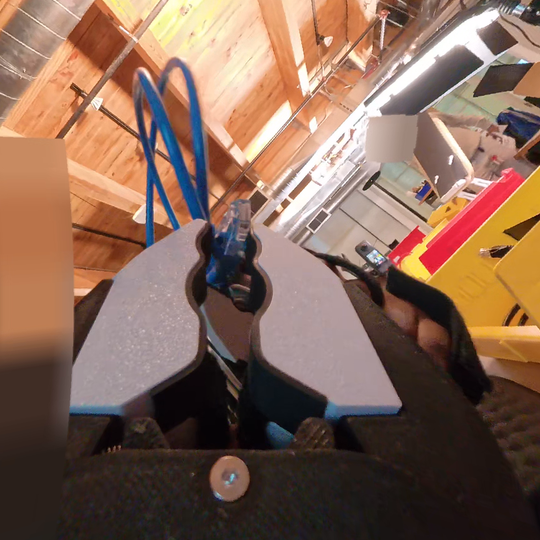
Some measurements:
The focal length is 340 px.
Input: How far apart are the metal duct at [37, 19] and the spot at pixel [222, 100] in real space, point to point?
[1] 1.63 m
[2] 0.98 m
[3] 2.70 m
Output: 3
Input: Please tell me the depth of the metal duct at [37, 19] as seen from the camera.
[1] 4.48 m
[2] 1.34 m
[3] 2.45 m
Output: 2
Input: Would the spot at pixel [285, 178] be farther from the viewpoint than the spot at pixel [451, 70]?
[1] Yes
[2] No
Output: 1
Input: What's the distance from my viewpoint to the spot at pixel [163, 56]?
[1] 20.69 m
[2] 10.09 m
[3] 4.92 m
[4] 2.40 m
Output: 4
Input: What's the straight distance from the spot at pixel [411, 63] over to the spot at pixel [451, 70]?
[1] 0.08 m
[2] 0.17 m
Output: 1
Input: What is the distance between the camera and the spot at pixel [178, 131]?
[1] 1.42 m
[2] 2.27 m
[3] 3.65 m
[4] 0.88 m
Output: 3
